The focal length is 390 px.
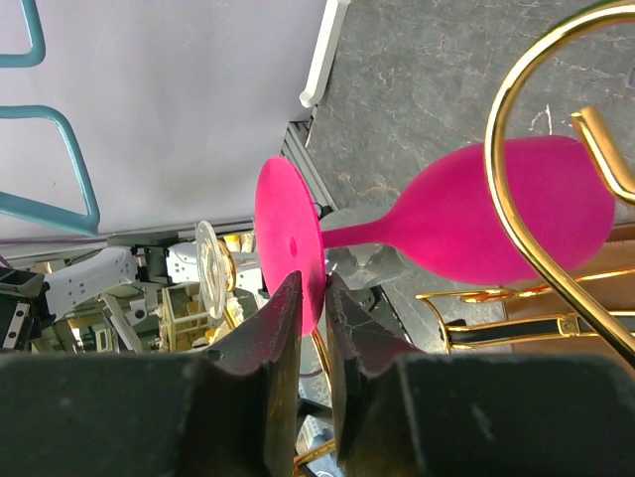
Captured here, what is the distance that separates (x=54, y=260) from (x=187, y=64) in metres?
0.50

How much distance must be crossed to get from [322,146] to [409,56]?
247mm

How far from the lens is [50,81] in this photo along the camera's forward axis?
54.9cm

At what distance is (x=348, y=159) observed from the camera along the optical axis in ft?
2.01

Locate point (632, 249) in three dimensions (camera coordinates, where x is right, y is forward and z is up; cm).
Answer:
(22.4, 27.3, -0.7)

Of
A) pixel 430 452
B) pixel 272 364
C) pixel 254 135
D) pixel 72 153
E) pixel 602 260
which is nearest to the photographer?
pixel 430 452

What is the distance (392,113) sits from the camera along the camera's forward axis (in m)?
0.51

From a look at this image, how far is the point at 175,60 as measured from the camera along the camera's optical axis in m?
0.60

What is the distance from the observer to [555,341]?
320 mm

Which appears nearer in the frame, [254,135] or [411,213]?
[411,213]

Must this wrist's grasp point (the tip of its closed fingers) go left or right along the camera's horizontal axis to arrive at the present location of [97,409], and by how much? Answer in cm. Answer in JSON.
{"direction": "left", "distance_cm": 1.6}

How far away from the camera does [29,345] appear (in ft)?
1.25

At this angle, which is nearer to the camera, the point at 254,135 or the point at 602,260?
the point at 602,260

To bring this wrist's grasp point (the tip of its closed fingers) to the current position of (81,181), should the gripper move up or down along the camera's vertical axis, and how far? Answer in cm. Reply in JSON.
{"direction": "up", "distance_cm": 4.3}

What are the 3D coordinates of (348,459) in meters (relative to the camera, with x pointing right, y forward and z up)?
(0.006, 0.075, -0.043)

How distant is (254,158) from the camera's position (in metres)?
0.83

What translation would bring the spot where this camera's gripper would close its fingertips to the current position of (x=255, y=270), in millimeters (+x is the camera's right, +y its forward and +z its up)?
(-91, 434, -30)

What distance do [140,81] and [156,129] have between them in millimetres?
94

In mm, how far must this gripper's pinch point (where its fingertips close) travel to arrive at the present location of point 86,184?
113

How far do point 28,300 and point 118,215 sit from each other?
462 mm

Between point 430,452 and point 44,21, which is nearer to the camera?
point 430,452

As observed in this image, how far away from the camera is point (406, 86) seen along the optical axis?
47.4 cm

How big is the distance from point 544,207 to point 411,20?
1.262 ft

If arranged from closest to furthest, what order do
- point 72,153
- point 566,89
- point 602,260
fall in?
point 72,153, point 602,260, point 566,89

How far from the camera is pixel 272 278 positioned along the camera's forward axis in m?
0.19

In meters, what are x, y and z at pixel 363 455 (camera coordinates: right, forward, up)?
(0.007, 0.058, -0.033)

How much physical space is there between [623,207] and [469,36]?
218mm
